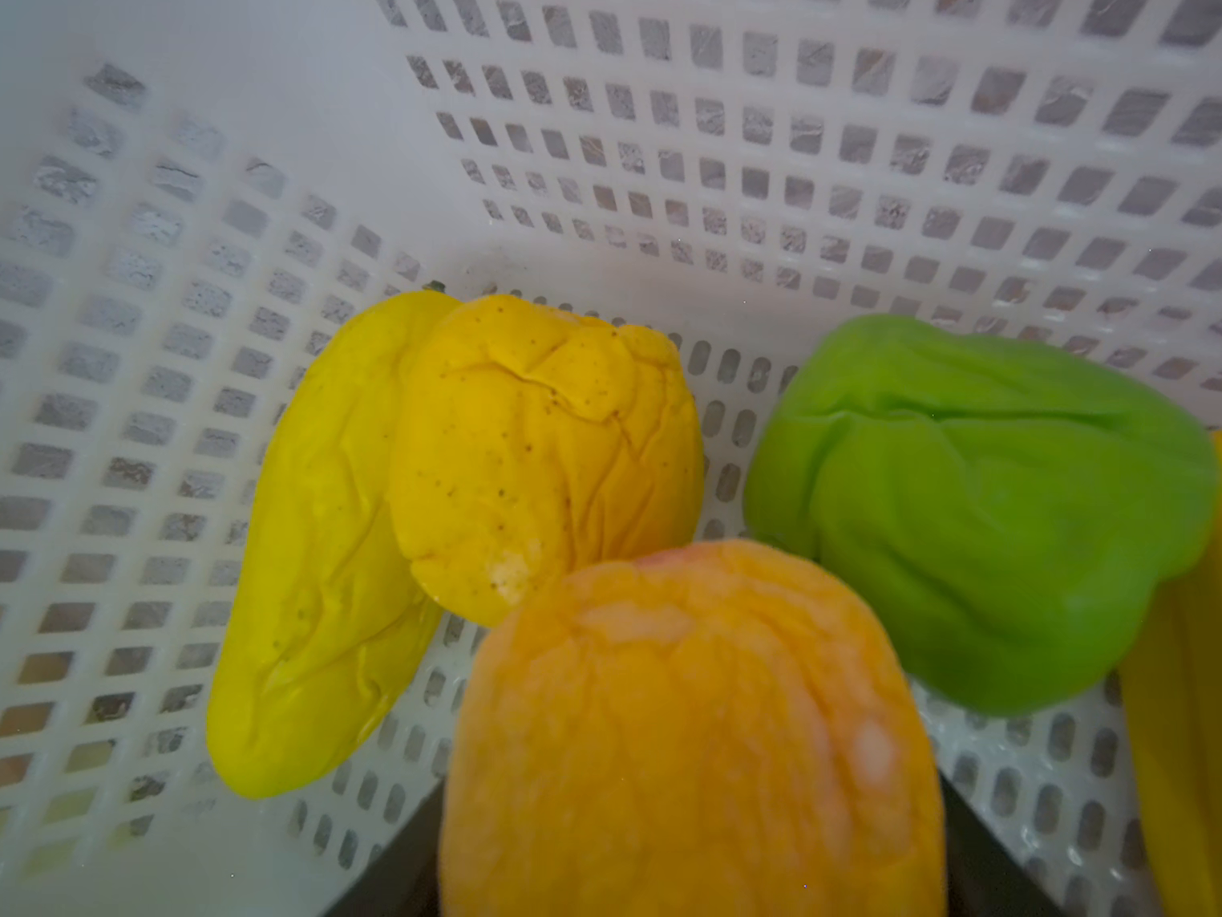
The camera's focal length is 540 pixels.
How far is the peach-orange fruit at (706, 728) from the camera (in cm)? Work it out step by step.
Physical size ~ 5.3 cm
Edge pixels: (457, 728), (924, 728)
Size in pixels = 924 - 457 = 467 px
Distance from the camera = focal length * physical size / size in pixels = 540 * 5.3 / 467 = 6.1 cm
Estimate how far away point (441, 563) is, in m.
0.097
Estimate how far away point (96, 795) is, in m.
0.129
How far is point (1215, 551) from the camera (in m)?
0.099
